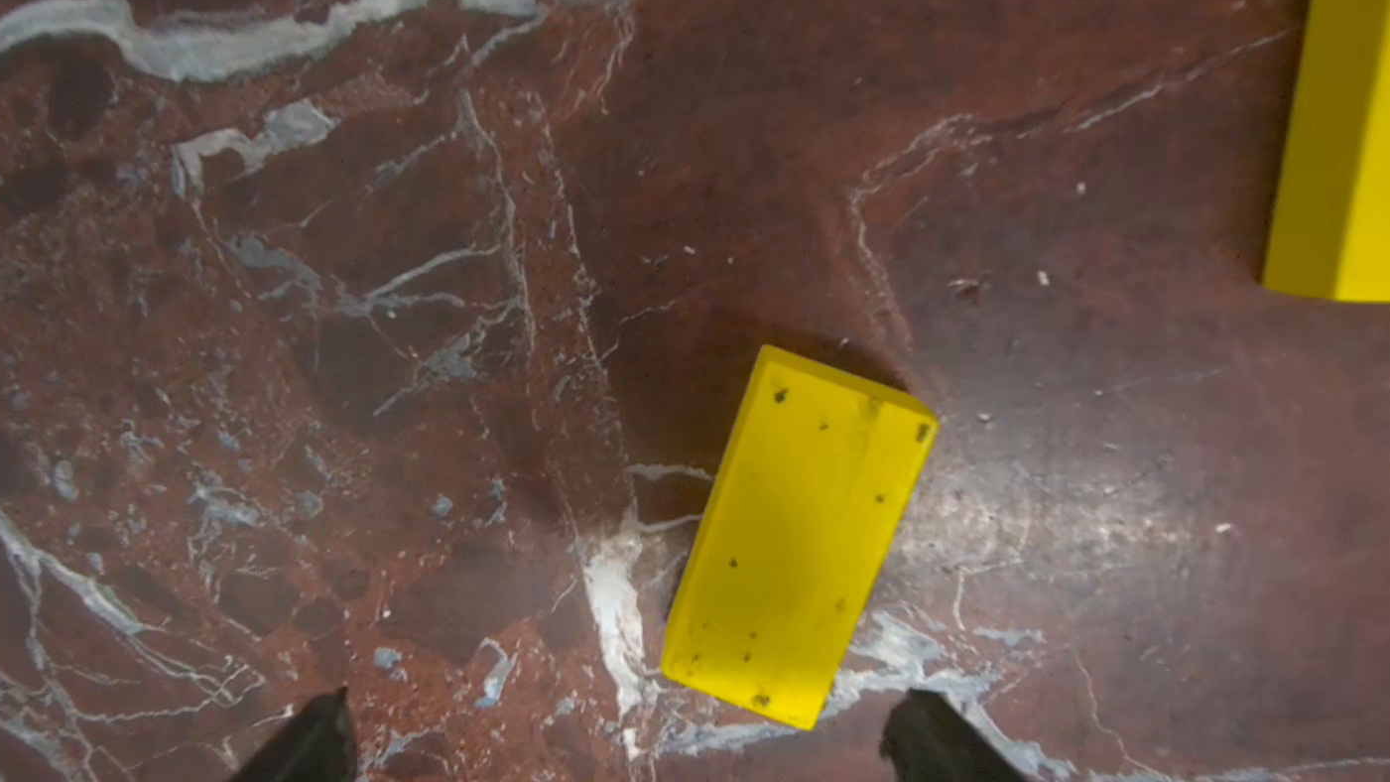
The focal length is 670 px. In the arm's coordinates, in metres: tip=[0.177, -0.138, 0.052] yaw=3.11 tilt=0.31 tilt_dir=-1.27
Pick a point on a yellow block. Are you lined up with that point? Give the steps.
Yellow block: at (828, 446)
Where the gripper would land: (645, 570)
Error right in the picture ~ 0.032 m
Error up in the picture ~ 0.032 m
Picture right, in the arm's axes = (cos(yaw), sin(yaw)) = (cos(3.11), sin(3.11)) = (-1.000, 0.032)
Picture up, in the arm's axes = (-sin(yaw), cos(yaw)) = (-0.032, -1.000)
Move = error right * picture right + error up * picture up = 0.032 * (-1.000, 0.032) + 0.032 * (-0.032, -1.000) = (-0.033, -0.031) m
Target = tip + move = (0.177, -0.138) + (-0.033, -0.031) = (0.144, -0.169) m
Length of the move = sqrt((-0.033)**2 + (-0.031)**2) = 0.045 m
Lined up (within 0.02 m)? 0.045 >= 0.02, so no
